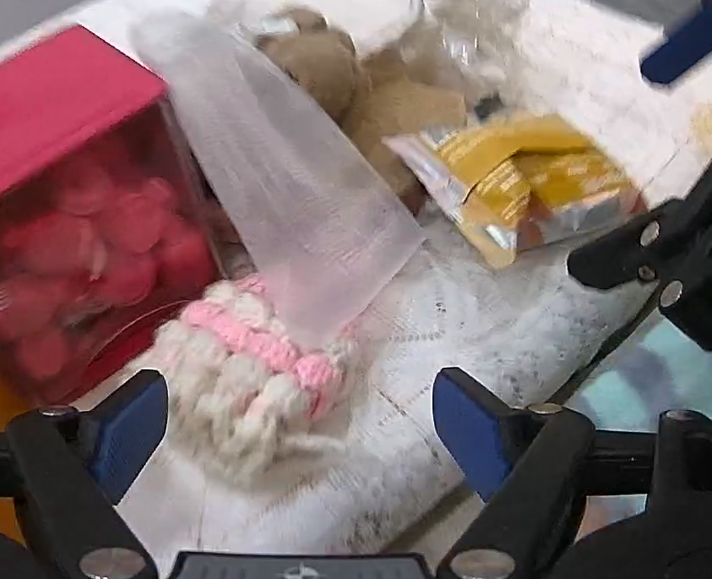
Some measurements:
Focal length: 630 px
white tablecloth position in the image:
[475, 335]
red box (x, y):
[28, 123]
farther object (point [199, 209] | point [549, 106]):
point [549, 106]
